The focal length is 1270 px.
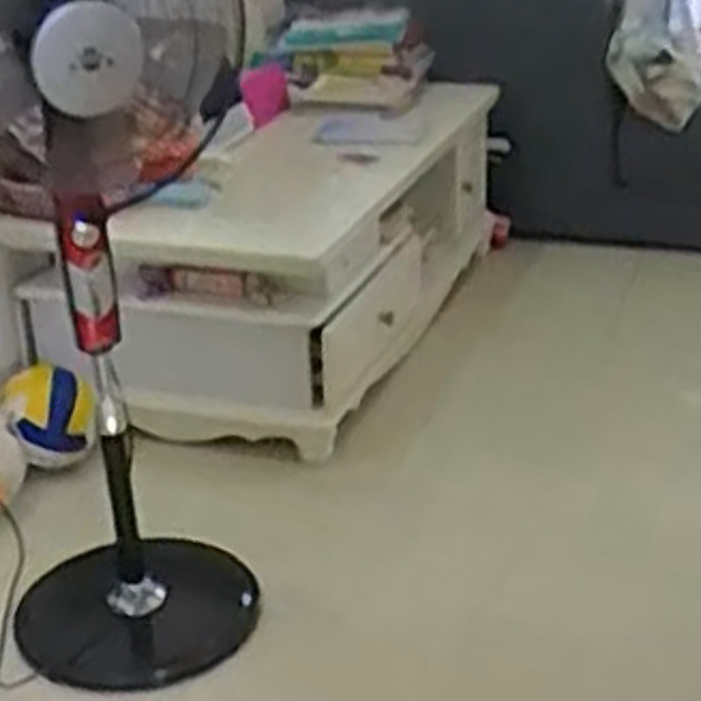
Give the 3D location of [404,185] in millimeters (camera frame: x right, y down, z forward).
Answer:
(112, -345, 2684)

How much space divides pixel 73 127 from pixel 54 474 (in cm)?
109.2

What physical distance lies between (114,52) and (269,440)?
1106mm

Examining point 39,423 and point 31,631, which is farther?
point 39,423

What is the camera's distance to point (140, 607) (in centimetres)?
196.8

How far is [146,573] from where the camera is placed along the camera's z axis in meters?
1.991

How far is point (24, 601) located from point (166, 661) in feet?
0.814

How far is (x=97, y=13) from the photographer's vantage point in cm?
146.0

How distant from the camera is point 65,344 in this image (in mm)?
2528

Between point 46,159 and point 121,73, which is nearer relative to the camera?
point 121,73

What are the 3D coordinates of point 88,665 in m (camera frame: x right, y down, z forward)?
(-0.398, 0.479, 1.910)

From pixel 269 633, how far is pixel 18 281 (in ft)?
3.025

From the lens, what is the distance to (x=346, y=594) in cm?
216.9

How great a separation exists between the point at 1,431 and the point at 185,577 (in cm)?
43.6

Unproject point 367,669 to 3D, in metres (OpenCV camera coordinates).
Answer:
(0.028, 0.514, 2.024)

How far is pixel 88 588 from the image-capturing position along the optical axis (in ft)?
6.499

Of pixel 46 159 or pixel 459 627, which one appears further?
pixel 459 627

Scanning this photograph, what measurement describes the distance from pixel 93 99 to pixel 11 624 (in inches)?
35.55

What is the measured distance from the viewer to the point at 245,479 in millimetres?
2395

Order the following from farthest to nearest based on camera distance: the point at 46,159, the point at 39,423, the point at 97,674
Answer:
1. the point at 39,423
2. the point at 97,674
3. the point at 46,159

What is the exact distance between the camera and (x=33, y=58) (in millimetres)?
1514

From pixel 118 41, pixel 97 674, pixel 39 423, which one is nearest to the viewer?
pixel 118 41

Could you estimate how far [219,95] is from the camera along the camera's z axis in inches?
104.08
